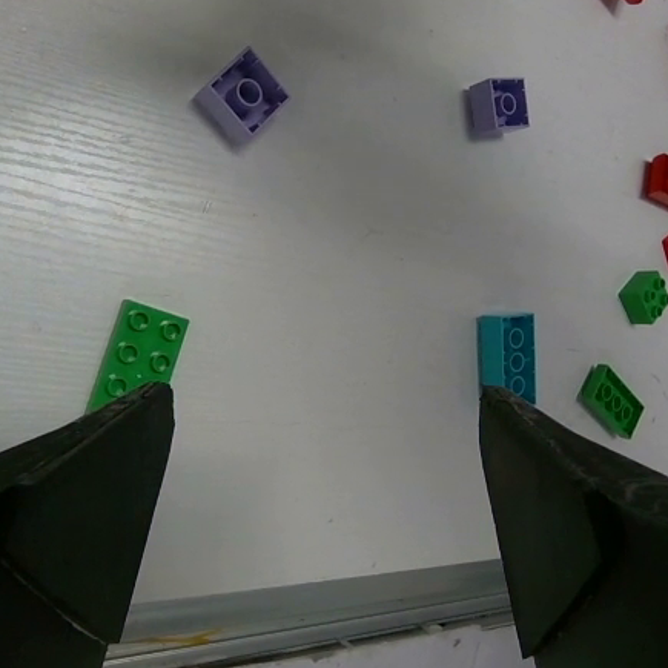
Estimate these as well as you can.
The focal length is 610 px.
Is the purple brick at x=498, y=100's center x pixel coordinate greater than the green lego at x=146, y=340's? yes
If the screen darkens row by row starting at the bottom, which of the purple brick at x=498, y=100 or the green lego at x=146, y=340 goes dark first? the green lego
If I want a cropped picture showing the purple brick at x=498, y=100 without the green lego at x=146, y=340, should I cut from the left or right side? left
